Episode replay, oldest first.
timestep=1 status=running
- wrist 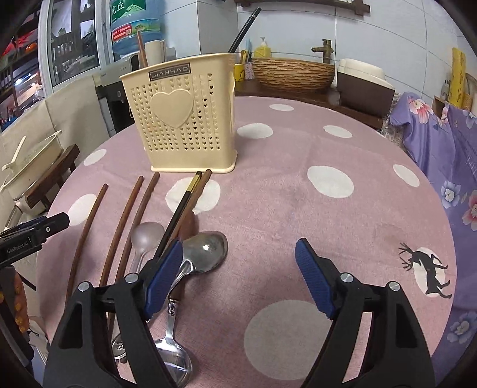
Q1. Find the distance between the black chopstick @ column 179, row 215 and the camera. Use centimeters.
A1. 19.2 centimetres

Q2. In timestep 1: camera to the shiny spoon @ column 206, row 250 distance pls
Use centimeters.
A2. 14.7 centimetres

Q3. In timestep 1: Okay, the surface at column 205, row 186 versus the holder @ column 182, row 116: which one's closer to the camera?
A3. the holder @ column 182, row 116

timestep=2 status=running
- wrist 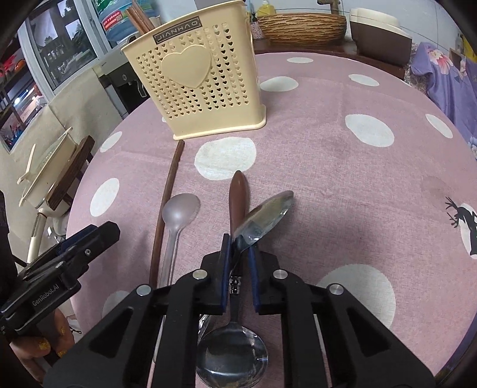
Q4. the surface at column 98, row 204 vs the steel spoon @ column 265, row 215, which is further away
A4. the surface at column 98, row 204

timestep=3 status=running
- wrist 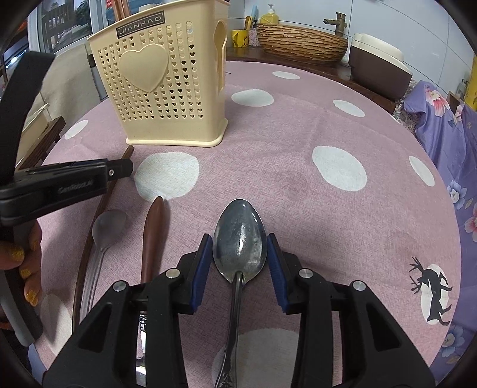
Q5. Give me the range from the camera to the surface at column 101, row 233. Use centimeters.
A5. 12.5 centimetres

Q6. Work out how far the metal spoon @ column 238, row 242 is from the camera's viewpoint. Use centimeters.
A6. 10.9 centimetres

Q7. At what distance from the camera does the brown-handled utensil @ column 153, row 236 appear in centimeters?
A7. 12.1 centimetres

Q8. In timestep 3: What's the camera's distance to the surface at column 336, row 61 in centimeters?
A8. 50.0 centimetres

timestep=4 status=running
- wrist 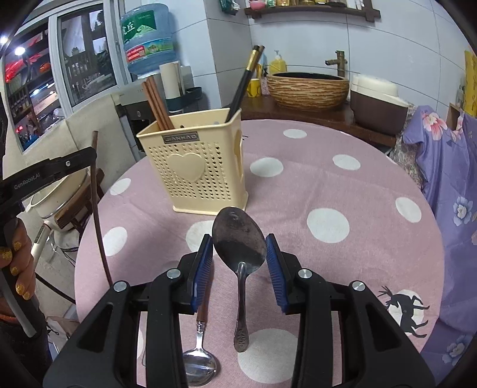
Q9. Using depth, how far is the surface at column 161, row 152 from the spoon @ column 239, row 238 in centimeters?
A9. 18.2 centimetres

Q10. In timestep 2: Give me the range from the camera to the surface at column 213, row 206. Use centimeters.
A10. 16.3 centimetres

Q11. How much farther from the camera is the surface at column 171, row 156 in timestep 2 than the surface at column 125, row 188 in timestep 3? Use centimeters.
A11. 6.5 centimetres

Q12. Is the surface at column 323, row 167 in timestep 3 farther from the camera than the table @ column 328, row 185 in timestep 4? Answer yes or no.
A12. no

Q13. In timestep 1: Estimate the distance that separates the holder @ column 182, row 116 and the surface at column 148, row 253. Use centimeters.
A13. 15.7 centimetres

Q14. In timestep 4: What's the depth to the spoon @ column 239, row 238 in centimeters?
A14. 11.5 centimetres

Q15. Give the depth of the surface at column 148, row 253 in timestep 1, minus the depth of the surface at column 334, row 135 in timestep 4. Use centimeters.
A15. -31.8 centimetres

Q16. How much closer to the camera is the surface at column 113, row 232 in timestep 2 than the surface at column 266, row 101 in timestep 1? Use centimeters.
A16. 40.5 centimetres

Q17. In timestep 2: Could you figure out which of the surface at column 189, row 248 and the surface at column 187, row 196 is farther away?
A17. the surface at column 187, row 196

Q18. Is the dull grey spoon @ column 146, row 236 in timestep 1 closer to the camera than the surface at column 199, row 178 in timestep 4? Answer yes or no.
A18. yes

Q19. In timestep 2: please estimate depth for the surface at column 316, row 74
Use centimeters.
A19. 29.3 centimetres

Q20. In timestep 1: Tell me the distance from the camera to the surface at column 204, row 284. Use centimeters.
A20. 13.8 centimetres

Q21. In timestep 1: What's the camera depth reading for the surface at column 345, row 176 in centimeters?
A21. 23.5 centimetres

